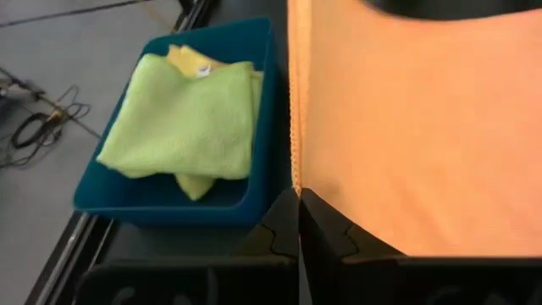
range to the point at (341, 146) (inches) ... 10.7
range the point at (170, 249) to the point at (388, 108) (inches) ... 10.7
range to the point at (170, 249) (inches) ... 11.2
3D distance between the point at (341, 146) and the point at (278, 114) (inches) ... 4.0
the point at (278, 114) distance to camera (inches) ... 13.4
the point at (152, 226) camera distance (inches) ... 12.1
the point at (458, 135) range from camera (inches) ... 10.0
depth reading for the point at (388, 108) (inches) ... 11.2
